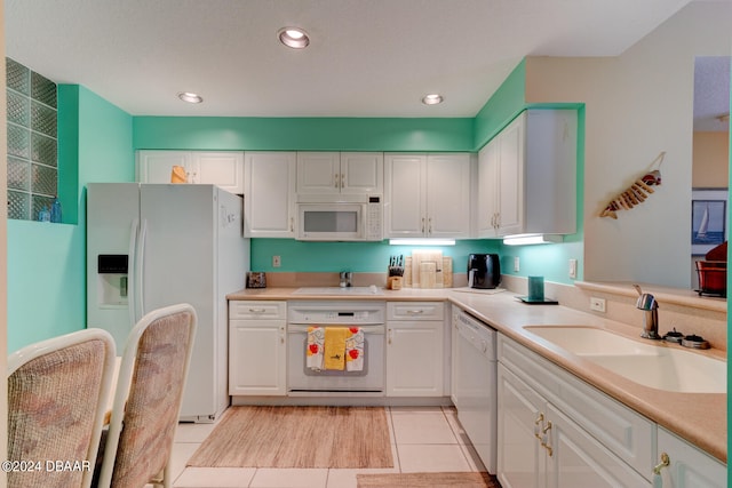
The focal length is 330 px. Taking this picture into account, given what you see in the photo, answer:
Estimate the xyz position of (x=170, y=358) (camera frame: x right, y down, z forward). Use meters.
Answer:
(-0.67, 0.39, 1.13)

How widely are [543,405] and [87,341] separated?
4.86 feet

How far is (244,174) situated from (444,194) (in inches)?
73.8

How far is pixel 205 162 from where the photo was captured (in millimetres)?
3043

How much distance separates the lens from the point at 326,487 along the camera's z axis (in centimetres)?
182

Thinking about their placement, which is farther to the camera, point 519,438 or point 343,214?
point 343,214

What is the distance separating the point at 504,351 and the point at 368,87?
79.1 inches

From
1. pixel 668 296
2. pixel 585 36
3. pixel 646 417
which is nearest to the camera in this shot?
pixel 646 417

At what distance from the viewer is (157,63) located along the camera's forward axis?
7.03 ft

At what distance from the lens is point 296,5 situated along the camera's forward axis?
5.28 feet

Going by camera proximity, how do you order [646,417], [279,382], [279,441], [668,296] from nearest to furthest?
1. [646,417]
2. [668,296]
3. [279,441]
4. [279,382]

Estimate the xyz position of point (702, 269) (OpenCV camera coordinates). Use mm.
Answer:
(1384, 103, 1354)

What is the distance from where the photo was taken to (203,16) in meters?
1.70

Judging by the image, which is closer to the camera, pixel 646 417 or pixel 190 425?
pixel 646 417

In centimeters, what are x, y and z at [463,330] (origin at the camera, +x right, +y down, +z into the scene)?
(67, 59, 225)

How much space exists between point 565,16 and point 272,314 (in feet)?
8.81

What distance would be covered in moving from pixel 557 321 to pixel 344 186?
202 centimetres

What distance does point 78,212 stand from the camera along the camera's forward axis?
7.93 ft

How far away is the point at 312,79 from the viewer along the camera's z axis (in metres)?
2.34

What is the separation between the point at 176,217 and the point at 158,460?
171cm

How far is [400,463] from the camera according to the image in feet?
6.61

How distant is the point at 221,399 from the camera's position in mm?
2586
